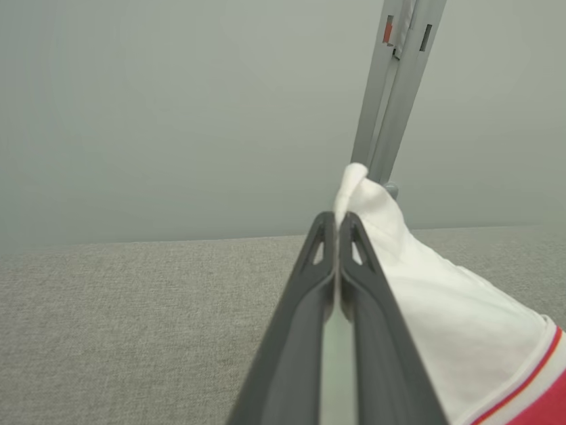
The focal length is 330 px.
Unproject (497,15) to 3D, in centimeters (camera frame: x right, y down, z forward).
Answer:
(29.9, -27.6, 41.3)

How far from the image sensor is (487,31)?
426 millimetres

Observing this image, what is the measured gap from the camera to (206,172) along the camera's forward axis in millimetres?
548

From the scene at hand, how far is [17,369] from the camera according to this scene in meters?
0.18

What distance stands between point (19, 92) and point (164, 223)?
0.26 m

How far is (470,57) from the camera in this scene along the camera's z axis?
1.473ft

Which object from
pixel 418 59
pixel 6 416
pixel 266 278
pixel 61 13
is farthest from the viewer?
pixel 418 59

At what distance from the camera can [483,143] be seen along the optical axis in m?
0.54

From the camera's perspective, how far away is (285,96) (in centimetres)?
48.1

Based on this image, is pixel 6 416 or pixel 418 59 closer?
pixel 6 416

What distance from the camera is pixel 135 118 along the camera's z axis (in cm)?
48.7

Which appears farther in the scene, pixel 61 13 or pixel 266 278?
pixel 61 13

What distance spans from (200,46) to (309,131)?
0.19 metres

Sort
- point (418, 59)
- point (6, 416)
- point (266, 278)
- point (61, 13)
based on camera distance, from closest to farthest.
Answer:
1. point (6, 416)
2. point (266, 278)
3. point (61, 13)
4. point (418, 59)

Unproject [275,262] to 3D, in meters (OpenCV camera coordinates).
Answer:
(-0.005, 0.038, 0.254)

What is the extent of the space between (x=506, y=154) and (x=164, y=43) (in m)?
0.58

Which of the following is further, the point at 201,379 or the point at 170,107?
the point at 170,107

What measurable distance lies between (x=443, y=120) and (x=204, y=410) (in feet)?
1.70

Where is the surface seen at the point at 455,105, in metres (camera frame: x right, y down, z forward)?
(0.276, -0.172, 0.493)

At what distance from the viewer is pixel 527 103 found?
49.4cm

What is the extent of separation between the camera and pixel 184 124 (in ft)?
1.63

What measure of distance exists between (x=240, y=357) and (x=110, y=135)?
1.391ft

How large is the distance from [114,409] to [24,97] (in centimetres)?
45.7
